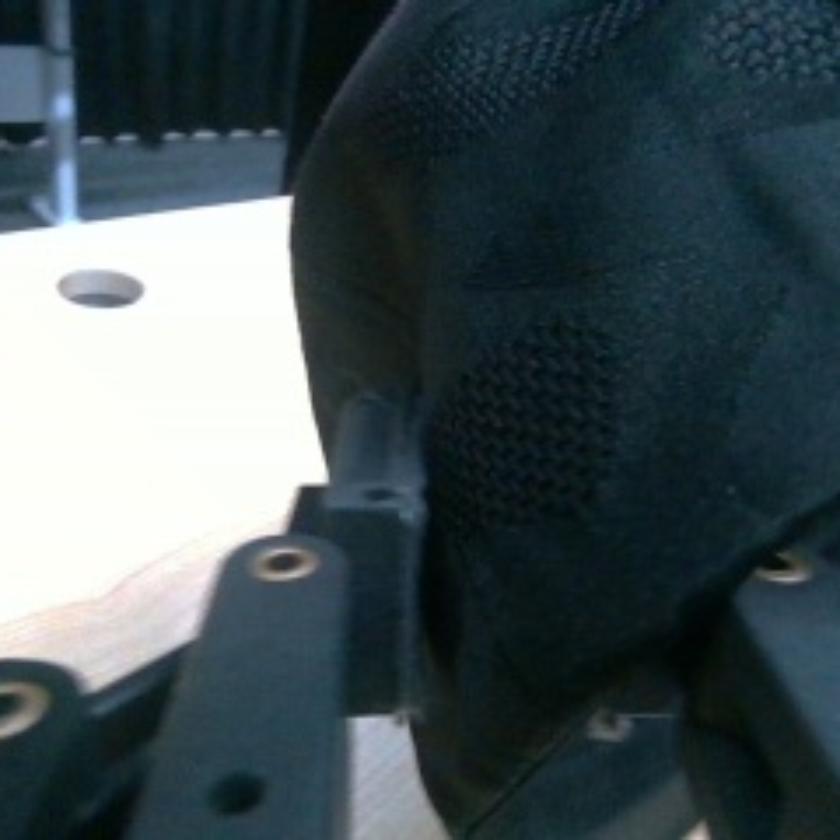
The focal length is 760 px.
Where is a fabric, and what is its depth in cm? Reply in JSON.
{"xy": [698, 229], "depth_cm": 7.7}
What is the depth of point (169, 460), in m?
0.35
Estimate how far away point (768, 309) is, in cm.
7.5
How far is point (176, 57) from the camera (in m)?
2.19
